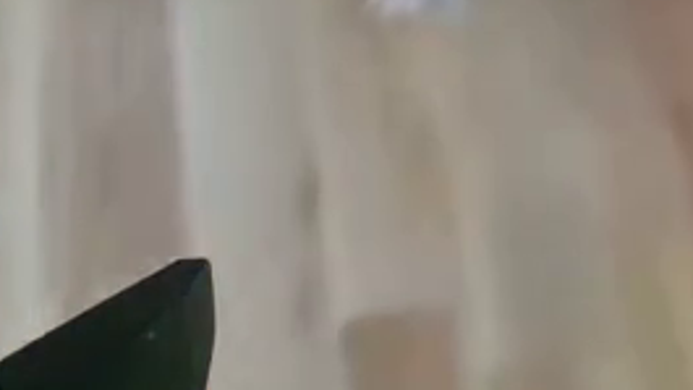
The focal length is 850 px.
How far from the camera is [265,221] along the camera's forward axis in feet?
0.912

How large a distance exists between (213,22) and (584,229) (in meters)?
0.149

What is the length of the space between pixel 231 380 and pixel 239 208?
55 millimetres

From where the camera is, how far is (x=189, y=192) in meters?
0.278

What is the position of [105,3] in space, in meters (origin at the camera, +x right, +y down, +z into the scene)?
(-0.084, -0.067, 0.298)

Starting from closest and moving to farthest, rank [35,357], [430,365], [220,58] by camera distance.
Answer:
[35,357]
[430,365]
[220,58]

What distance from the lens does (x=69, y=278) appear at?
264 millimetres

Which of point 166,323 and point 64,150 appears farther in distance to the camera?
point 64,150

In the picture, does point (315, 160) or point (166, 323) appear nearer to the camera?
point (166, 323)

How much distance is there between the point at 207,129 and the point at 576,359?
143mm

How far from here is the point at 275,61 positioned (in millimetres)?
298

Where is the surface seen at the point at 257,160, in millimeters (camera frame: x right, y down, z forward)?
(-29, -12, 285)

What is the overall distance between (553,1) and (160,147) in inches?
6.23

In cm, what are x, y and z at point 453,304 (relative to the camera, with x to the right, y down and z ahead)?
(3.5, 3.5, 27.6)

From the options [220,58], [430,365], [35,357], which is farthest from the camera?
[220,58]

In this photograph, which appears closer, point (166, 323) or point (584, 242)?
point (166, 323)

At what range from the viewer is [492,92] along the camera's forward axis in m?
0.304

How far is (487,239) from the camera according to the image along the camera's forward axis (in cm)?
28.5

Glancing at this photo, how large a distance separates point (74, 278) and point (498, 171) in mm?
143

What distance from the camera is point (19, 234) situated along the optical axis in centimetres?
26.8

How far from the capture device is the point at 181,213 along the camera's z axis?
0.904ft

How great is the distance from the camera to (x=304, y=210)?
0.920 feet

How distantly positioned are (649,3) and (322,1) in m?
0.131
